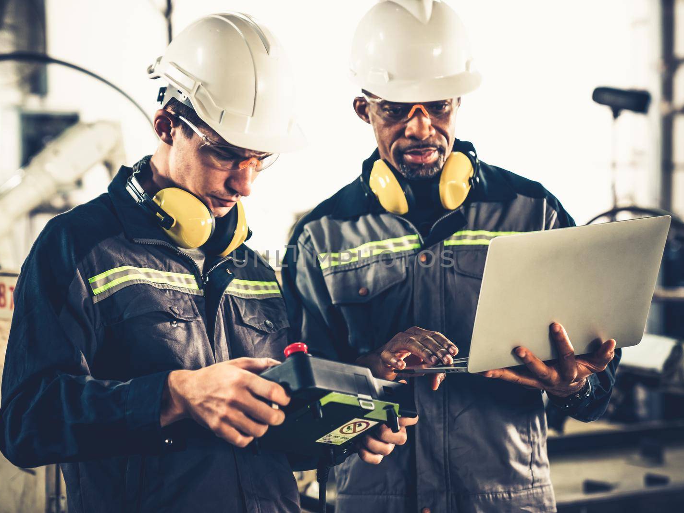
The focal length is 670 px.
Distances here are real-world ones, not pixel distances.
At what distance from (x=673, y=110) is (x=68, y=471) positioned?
623 cm

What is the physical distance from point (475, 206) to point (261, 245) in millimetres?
2797

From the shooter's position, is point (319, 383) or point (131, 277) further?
point (131, 277)

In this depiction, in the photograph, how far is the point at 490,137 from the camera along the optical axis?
501cm

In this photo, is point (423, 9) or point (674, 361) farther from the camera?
point (674, 361)

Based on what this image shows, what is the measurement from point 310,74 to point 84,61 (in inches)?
58.2

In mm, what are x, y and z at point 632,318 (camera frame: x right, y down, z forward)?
(657, 140, 1505)

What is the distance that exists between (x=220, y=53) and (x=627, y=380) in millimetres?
3140

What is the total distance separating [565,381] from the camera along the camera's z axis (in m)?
1.47

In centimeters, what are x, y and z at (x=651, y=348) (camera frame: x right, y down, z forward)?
(168, 50, 363)

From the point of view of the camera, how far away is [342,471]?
67.1 inches

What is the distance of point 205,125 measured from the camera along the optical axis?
4.48 ft

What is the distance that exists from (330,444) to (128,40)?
3826 mm

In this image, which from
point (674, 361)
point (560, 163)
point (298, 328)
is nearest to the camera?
point (298, 328)

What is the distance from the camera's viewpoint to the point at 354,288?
1756 mm

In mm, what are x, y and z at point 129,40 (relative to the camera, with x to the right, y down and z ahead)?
(-1394, -1413, 4363)

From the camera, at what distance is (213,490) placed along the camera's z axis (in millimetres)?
1206

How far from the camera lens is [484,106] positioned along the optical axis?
5016 mm

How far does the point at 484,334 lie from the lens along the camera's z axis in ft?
4.41

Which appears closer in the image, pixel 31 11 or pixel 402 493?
pixel 402 493

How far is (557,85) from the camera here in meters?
5.50

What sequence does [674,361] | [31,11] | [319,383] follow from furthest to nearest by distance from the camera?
[31,11] > [674,361] > [319,383]

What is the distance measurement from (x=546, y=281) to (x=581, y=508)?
2463mm
